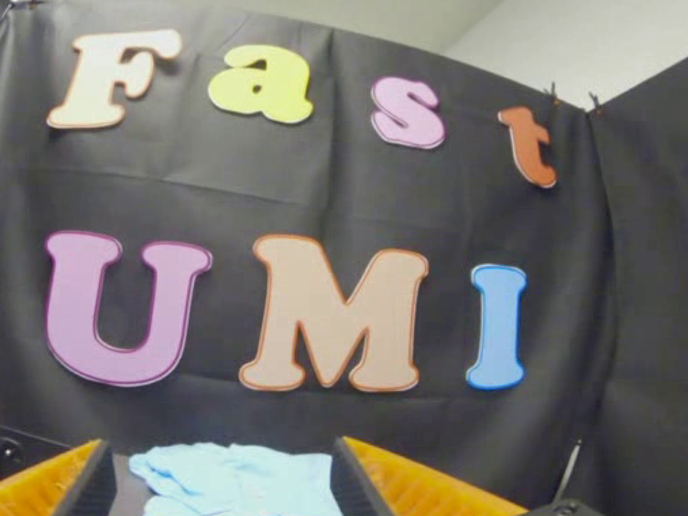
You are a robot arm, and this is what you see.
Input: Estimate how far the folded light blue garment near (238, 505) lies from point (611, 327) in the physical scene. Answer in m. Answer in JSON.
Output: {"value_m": 0.994}
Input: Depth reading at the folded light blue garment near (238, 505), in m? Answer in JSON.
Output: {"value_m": 0.309}
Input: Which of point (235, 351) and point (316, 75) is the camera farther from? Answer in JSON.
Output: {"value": "point (316, 75)"}
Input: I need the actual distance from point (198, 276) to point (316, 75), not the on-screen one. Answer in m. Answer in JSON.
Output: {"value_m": 0.562}
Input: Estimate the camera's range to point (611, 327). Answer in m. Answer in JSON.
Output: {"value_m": 0.952}
